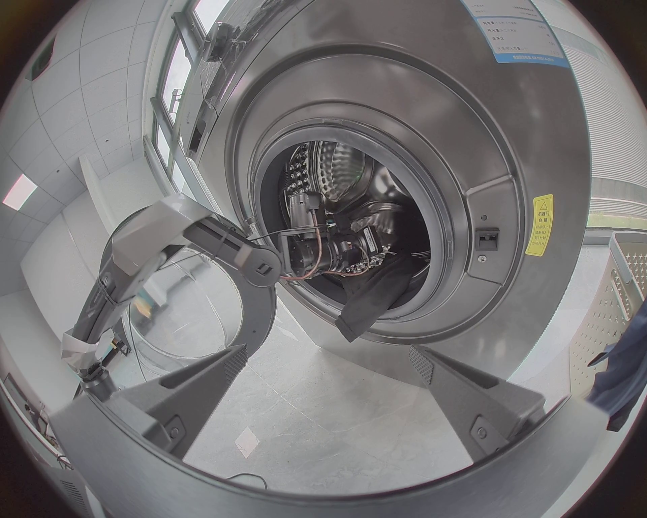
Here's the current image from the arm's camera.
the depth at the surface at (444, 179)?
~0.120 meters
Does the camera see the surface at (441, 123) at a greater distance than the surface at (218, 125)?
Nope
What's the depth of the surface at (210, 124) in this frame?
~0.208 meters
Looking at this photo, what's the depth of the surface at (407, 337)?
~0.269 meters
